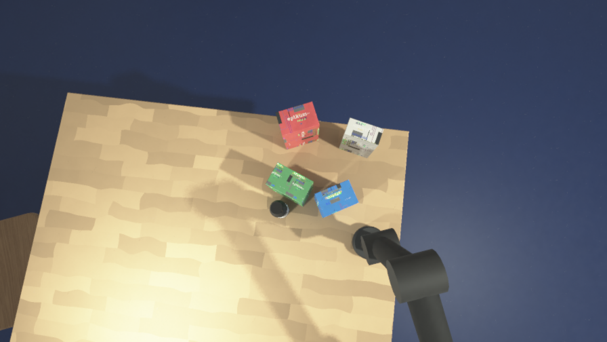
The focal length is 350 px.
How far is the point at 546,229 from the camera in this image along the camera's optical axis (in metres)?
1.873

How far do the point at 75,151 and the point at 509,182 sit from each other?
2.005 meters

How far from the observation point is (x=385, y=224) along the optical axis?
0.979 meters

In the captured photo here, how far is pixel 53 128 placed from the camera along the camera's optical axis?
6.623ft

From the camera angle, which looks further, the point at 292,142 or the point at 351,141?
the point at 292,142

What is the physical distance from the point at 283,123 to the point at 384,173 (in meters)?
0.337

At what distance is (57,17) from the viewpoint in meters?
2.122

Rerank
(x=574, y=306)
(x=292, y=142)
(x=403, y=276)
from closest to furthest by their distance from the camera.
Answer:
(x=403, y=276) → (x=292, y=142) → (x=574, y=306)

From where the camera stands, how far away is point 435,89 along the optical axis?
2003 mm

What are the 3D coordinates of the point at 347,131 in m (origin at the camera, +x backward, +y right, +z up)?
(-0.844, 0.107, 0.094)

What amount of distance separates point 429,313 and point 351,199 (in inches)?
13.60

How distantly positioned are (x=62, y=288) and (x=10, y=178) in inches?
56.63

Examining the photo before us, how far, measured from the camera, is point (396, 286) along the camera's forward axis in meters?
0.533

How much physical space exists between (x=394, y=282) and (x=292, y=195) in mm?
360

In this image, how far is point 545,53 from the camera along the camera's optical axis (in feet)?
6.624

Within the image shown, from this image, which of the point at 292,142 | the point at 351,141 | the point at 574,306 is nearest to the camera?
the point at 351,141

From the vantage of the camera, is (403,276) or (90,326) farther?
(90,326)

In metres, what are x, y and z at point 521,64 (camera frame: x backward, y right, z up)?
(-2.013, 1.250, 0.609)

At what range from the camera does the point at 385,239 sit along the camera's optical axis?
74.0cm

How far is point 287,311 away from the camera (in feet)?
3.118

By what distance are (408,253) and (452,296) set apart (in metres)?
1.470

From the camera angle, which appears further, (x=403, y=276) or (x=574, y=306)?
(x=574, y=306)

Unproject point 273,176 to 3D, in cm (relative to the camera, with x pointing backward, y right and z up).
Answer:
(-84.8, -7.3, -1.4)
